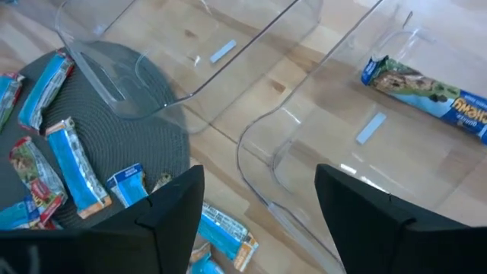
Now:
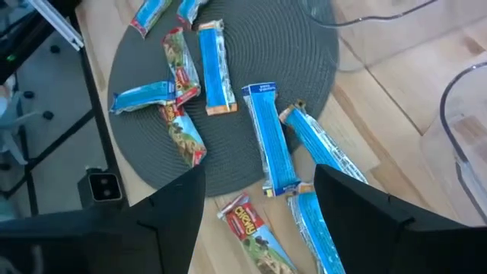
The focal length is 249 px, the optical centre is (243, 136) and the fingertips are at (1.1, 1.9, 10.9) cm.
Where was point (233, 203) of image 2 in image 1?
out of view
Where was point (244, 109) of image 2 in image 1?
[117, 199]
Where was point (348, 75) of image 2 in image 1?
[199, 135]
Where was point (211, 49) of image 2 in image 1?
[64, 151]
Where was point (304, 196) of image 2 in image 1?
[198, 264]
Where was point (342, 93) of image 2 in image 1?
[199, 152]
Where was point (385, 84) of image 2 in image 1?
[229, 133]
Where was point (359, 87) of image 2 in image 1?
[210, 142]
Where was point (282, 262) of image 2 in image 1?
out of view
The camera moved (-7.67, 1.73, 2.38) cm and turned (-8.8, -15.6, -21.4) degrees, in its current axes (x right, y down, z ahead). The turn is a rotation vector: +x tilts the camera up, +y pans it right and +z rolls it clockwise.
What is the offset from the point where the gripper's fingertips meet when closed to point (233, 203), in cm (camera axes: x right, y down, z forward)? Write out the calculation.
In image 1: out of view, so can't triangulate
Depth by eye ≈ 28.9 cm
Right of the camera = (x - centre x) · depth / focal length = (233 - 243) · 28.9 / 249 = -1.2 cm
Down from the camera = (y - centre y) · depth / focal length = (203 - 136) · 28.9 / 249 = 7.8 cm
From the fingertips = (right, down, depth) - fingertips = (-1.2, 7.8, 28.9) - (1.1, 1.9, 10.9) = (-2.3, 5.9, 18.0) cm
Between the fingers? no
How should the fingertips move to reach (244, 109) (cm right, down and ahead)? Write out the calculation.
In image 1: (117, 199)
Lens distortion: small
With the camera's turn undone = (117, 199) rotated by (8.8, 15.6, 21.4) degrees = (188, 123)
Shift in x = 188 - 244 = -56 px
Pixels from centre = 188 - 243 = -55 px
Depth = (focal length · move right - pixels from centre · move ahead) / shift = (249 · (-7.67) - (-55) · 2.38) / (-56) = (-1909.83 - (-130.9)) / (-56) = -1778.93 / (-56) = 31.8 cm
Right of the camera = (x - centre x) · depth / focal length = (244 - 243) · 31.8 / 249 = 0.1 cm
Down from the camera = (y - centre y) · depth / focal length = (109 - 136) · 31.8 / 249 = -3.4 cm
From the fingertips = (right, down, depth) - fingertips = (0.1, -3.4, 31.8) - (1.1, 1.9, 10.9) = (-1.0, -5.3, 20.9) cm
Between the fingers? no
